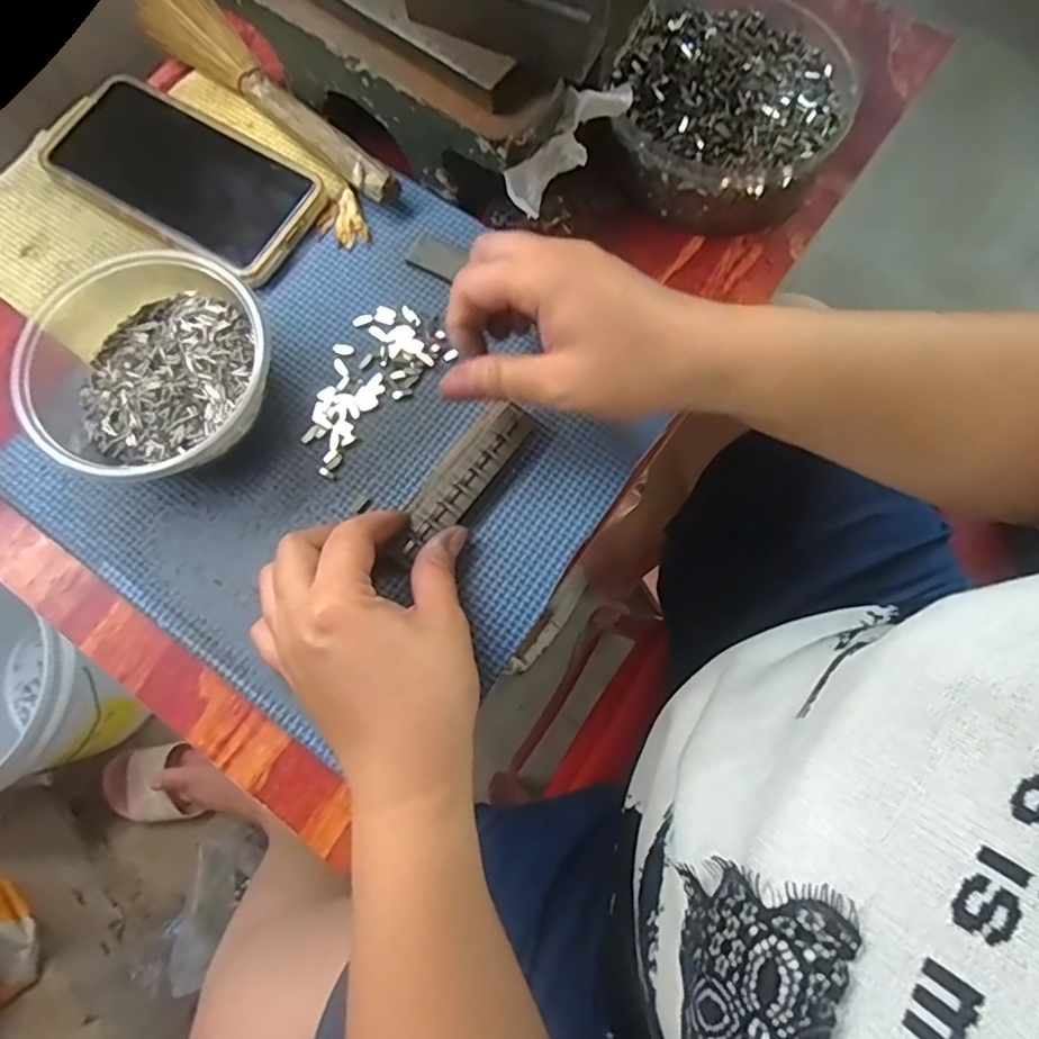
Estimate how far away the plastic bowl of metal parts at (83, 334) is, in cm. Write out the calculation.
Edge pixels: (11, 364), (268, 364)
Physical size parallel to the image plane ≈ 12.8 cm
Size in pixels = 268 − 11 = 257 px
Focal length ≈ 630 px
Depth = focal length × physical size / size in pixels = 630 × 12.8 / 257 = 31.4 cm
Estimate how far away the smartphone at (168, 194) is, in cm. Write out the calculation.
Edge pixels: (72, 112), (303, 238)
Physical size parallel to the image plane ≈ 14.9 cm
Size in pixels = √((303 − 72)² + (238 − 112)²) = 263 px
Depth = focal length × physical size / size in pixels = 630 × 14.9 / 263 = 35.7 cm
